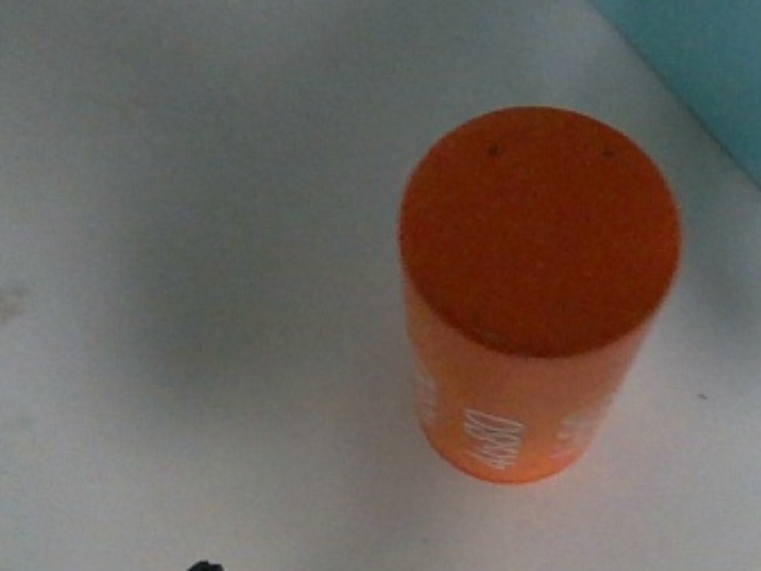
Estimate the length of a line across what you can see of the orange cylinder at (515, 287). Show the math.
Actual size ≈ 4.2 cm
Opposite edges: (400, 228), (635, 349)
Size in pixels = sqrt((635 - 400)^2 + (349 - 228)^2) = 264 px
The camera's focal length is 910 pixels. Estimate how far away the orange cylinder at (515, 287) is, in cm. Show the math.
Distance = focal length * actual size / size in pixels = 910 * 4.2 / 264 = 14.5 cm
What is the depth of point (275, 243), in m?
0.227
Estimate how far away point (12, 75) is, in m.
0.240
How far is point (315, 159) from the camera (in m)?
0.236
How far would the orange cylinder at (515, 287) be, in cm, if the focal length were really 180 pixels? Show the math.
Distance = focal length * actual size / size in pixels = 180 * 4.2 / 264 = 2.9 cm
